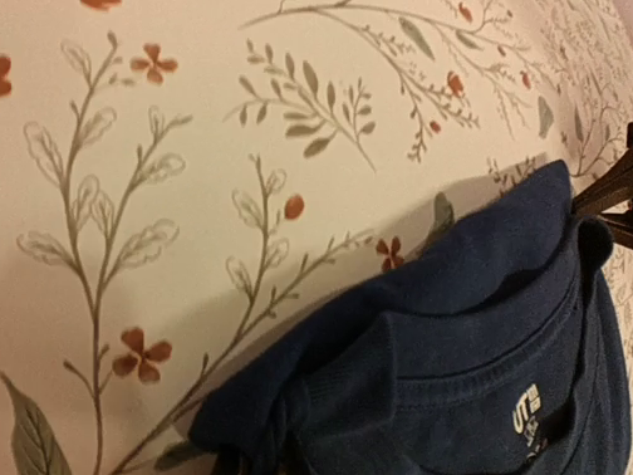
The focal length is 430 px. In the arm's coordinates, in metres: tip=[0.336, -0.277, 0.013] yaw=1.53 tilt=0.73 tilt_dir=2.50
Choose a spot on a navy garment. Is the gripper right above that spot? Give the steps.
Navy garment: at (451, 396)
Spot straight below the gripper: (260, 449)
Gap right in the picture: about 0.067 m
Gap up in the picture: about 0.004 m
Picture right, in the arm's axes = (cos(yaw), sin(yaw)) = (cos(1.53), sin(1.53)) = (0.041, 0.999)
Picture up, in the arm's axes = (-sin(yaw), cos(yaw)) = (-0.999, 0.041)
Move = gap right * picture right + gap up * picture up = 0.067 * (0.041, 0.999) + 0.004 * (-0.999, 0.041) = (-0.001, 0.067) m
Goal = tip + move = (0.336, -0.277) + (-0.001, 0.067) = (0.335, -0.210) m
Length of the move = sqrt((-0.001)^2 + 0.067^2) = 0.067 m
Lined up (within 0.02 m)? 0.067 >= 0.02, so no
